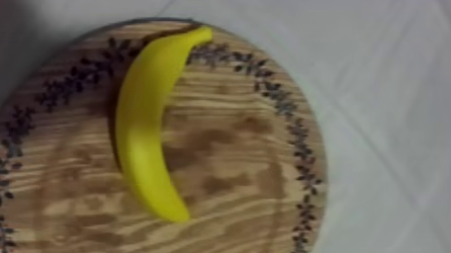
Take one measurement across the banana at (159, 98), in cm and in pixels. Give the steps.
Real span ≈ 13.4 cm
Opposite edges: (147, 207), (167, 34)
Span in pixels = √((167 - 147)² + (207 - 34)²) = 174 px
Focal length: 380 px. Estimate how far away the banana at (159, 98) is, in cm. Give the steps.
Distance = focal length · real span / span in pixels = 380 · 13.4 / 174 = 29.3 cm
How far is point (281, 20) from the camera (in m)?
0.31
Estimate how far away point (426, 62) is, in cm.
37.9
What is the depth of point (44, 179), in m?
0.28
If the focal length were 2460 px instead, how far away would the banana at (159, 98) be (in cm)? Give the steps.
Distance = focal length · real span / span in pixels = 2460 · 13.4 / 174 = 189.4 cm
